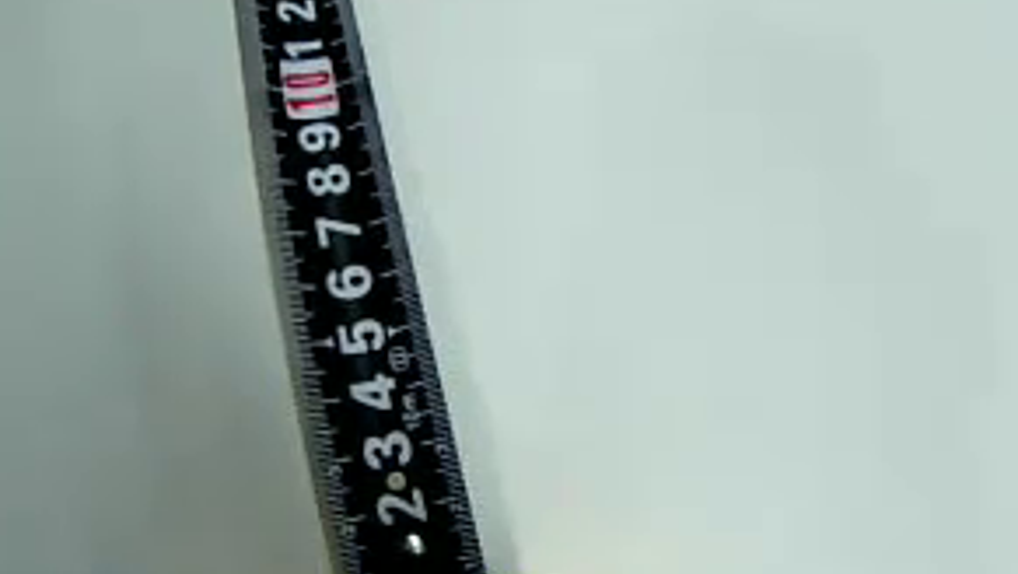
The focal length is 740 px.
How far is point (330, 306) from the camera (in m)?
0.126
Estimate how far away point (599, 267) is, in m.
0.143
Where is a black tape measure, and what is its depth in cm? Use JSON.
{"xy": [369, 386], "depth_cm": 12.2}
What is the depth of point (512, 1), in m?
0.160
